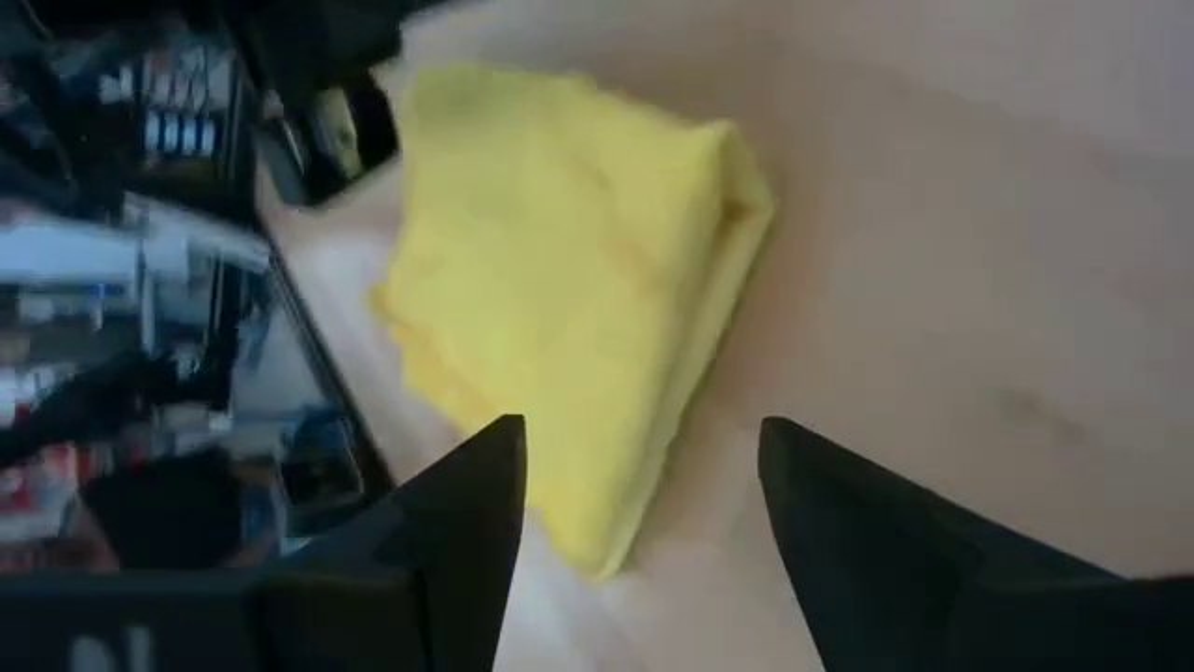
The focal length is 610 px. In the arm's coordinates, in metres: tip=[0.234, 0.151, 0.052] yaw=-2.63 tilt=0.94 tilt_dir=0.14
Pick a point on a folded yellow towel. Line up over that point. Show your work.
Folded yellow towel: pixel (560, 299)
Where the gripper would land: (844, 401)
Offset right in the image ≈ -0.080 m
Offset up in the image ≈ 0.024 m
Image right, in the arm's axes = (cos(yaw), sin(yaw)) = (cos(-2.63), sin(-2.63)) = (-0.872, -0.490)
Image up, in the arm's axes = (-sin(yaw), cos(yaw)) = (0.490, -0.872)
Move = offset right × image right + offset up × image up = -0.080 × (-0.872, -0.490) + 0.024 × (0.490, -0.872) = (0.082, 0.018) m
New position = tip + move = (0.234, 0.151) + (0.082, 0.018) = (0.316, 0.169) m
Length of the move = √(0.082² + 0.018²) = 0.084 m
Lined up already (within 0.02 m)? 0.084 ≥ 0.02, so no
